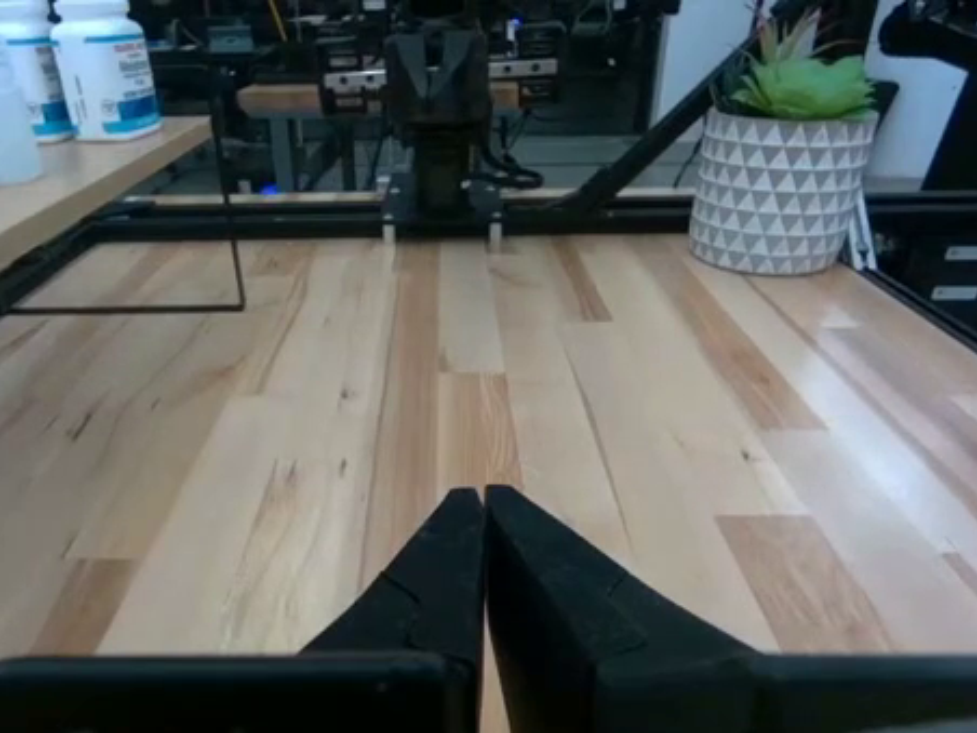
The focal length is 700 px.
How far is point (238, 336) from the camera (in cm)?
52.1
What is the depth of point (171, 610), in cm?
28.9
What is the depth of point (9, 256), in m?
0.262
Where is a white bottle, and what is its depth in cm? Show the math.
Position in the image: (100, 46)
Opposite edges: (61, 77), (147, 58)
Apparent size = √((147 - 61)² + (77 - 58)²) = 88 px
True size ≈ 4.9 cm
Distance = focal length · true size / apparent size = 700 · 4.9 / 88 = 39.0 cm
